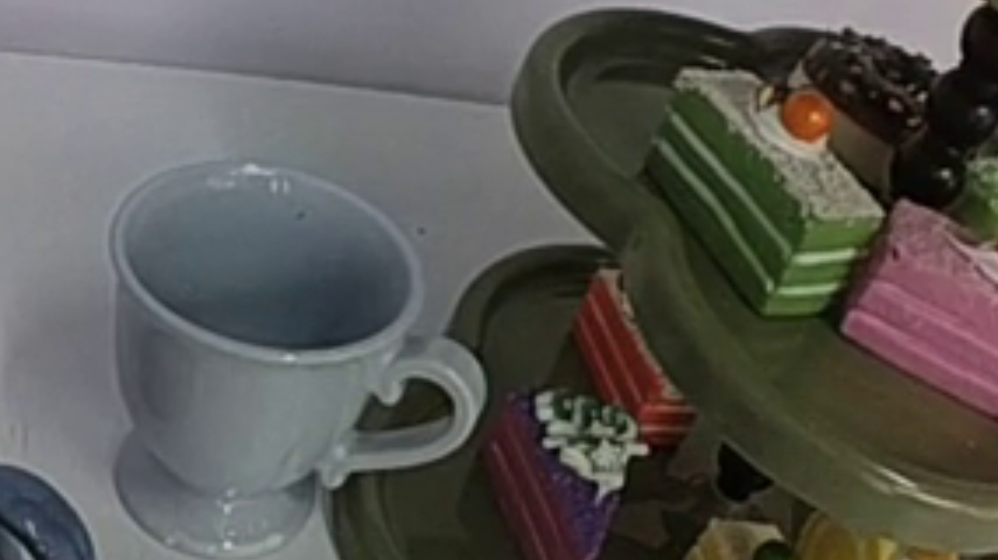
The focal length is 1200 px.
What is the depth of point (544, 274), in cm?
49.0
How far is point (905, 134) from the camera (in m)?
0.33
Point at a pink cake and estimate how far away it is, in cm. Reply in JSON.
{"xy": [947, 313], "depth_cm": 28.8}
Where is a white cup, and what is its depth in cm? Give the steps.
Position in the image: (267, 288)
Endpoints: (156, 175), (331, 487)
Size in the image = sqrt((331 - 156)^2 + (487 - 175)^2) = 358 px
True size ≈ 10.4 cm
Distance from the camera = focal length * true size / size in the image = 1200 * 10.4 / 358 = 34.9 cm
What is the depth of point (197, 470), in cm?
33.1
